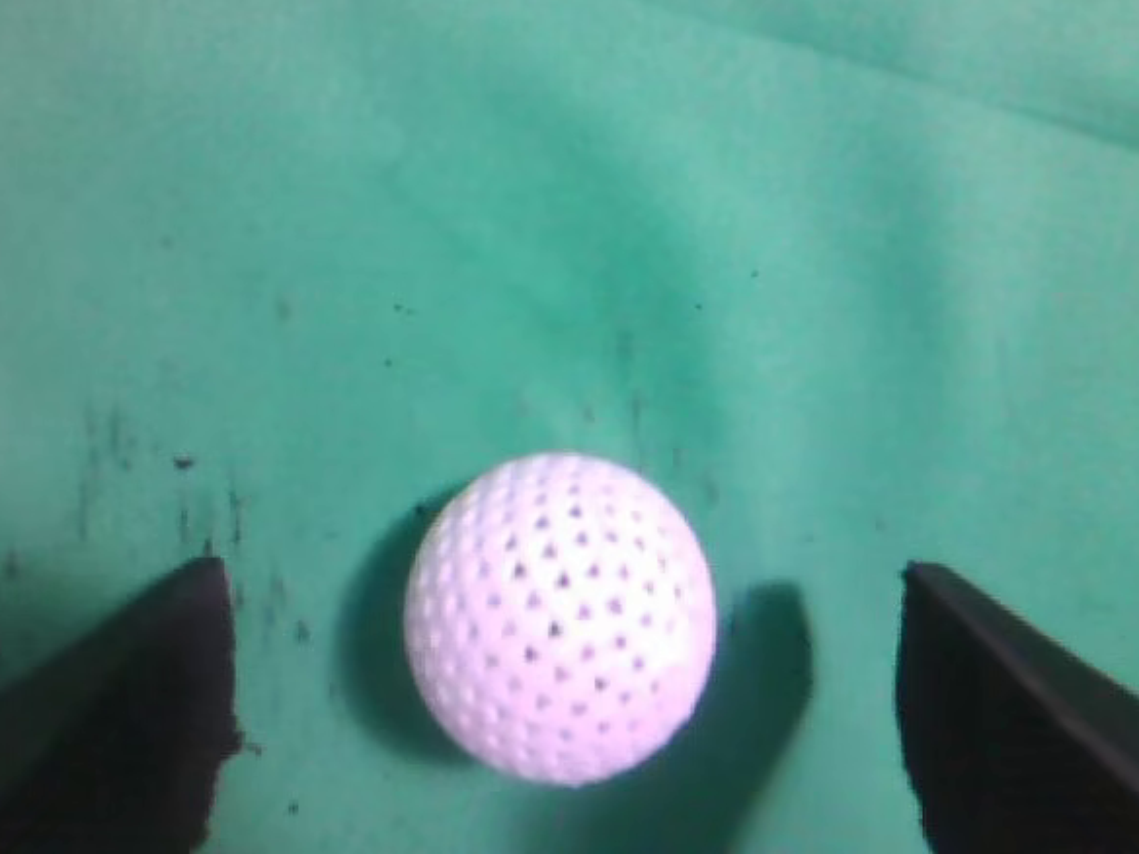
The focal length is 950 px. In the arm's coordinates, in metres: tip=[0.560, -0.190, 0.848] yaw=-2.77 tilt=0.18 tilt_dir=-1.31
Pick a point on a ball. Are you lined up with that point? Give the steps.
Ball: pixel (560, 617)
Spot straight below the gripper: (558, 551)
Error right in the image ≈ -0.001 m
Error up in the image ≈ -0.004 m
Image right, in the arm's axes = (cos(yaw), sin(yaw)) = (cos(-2.77), sin(-2.77)) = (-0.932, -0.363)
Image up, in the arm's axes = (-sin(yaw), cos(yaw)) = (0.363, -0.932)
Move = error right × image right + error up × image up = -0.001 × (-0.932, -0.363) + (-0.004) × (0.363, -0.932) = (-0.001, 0.004) m
Target = tip + move = (0.560, -0.190) + (-0.001, 0.004) = (0.559, -0.186) m
Distance to move = √((-0.001)² + 0.004²) = 0.004 m
Lined up (within 0.02 m)? 0.004 < 0.02, so yes
